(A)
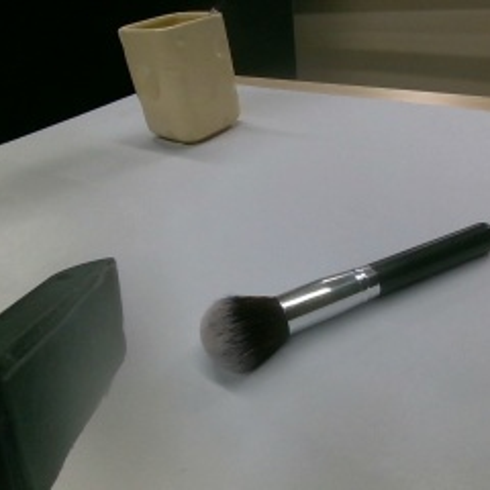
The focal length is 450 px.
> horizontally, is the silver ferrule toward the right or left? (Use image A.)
Right
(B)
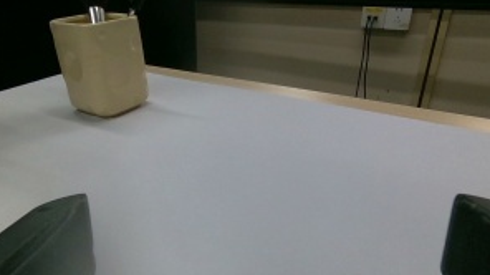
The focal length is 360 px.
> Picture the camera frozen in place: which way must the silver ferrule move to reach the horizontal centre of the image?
Right
